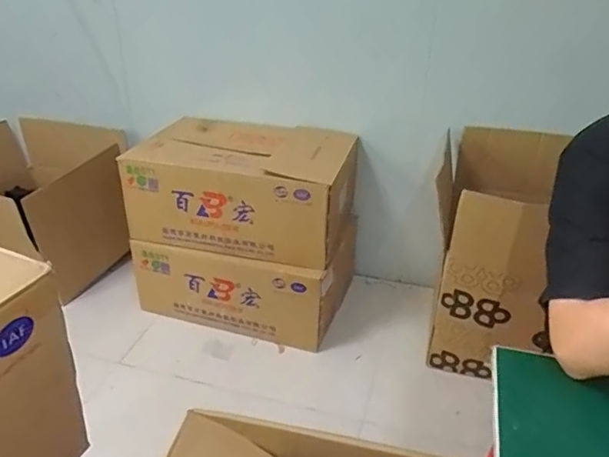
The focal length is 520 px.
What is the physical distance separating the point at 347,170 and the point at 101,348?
919 millimetres

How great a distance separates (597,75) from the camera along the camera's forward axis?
1.746m

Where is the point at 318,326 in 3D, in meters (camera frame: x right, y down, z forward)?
(0.044, 0.305, 1.620)

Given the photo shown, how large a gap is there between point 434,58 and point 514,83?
31.9cm

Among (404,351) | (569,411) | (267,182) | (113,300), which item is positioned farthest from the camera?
(113,300)

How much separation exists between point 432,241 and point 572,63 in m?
0.768

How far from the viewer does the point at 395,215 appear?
195.2 cm

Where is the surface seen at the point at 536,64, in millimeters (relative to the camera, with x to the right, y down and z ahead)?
(768, -544, 1724)

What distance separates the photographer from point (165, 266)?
1.722 meters

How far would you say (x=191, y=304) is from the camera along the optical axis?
5.678ft

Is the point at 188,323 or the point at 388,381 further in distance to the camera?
the point at 188,323

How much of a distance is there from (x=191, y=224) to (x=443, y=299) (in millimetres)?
794

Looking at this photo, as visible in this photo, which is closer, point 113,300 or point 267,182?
point 267,182

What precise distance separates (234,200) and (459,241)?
2.125 ft

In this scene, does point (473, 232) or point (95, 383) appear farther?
point (95, 383)

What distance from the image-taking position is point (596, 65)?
1.734 m

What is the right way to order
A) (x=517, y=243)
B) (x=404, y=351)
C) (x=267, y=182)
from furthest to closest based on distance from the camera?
(x=404, y=351)
(x=267, y=182)
(x=517, y=243)

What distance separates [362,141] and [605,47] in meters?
0.847

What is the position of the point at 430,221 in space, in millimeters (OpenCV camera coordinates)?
(475, -25, 1955)

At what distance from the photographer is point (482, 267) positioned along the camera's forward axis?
135.2 cm

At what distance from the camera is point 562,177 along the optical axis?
27.16 inches

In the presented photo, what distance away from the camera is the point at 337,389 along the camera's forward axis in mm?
1527

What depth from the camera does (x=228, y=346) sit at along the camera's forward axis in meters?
1.656
